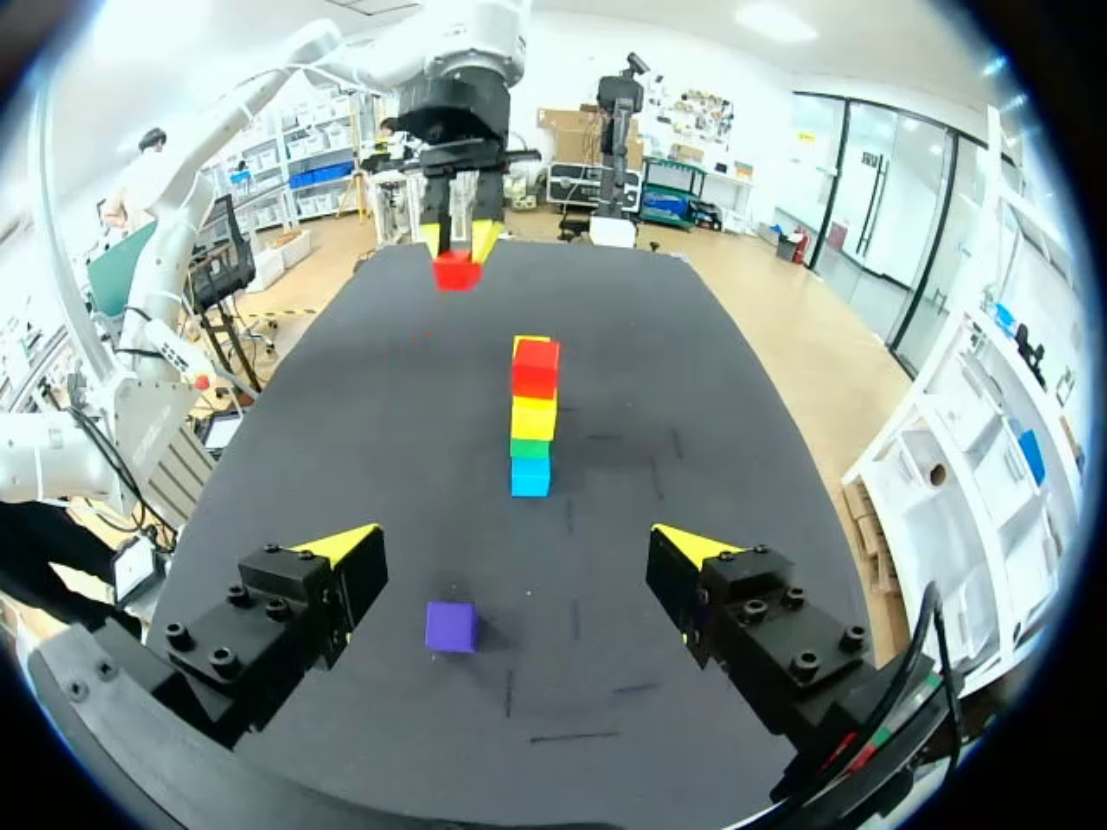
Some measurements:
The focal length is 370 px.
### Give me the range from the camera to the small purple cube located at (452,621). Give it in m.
0.20 m

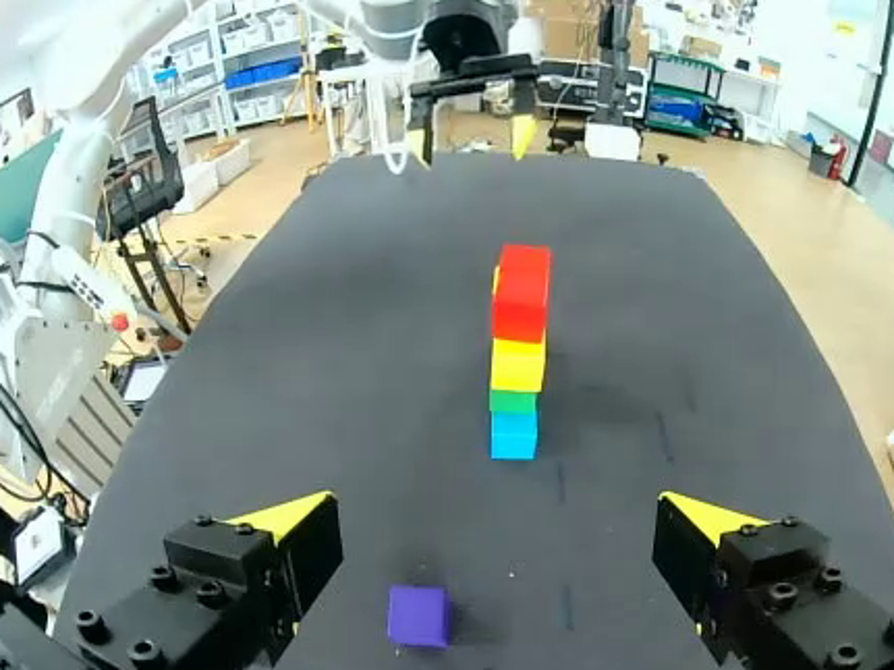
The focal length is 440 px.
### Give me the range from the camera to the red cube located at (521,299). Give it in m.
0.24 m

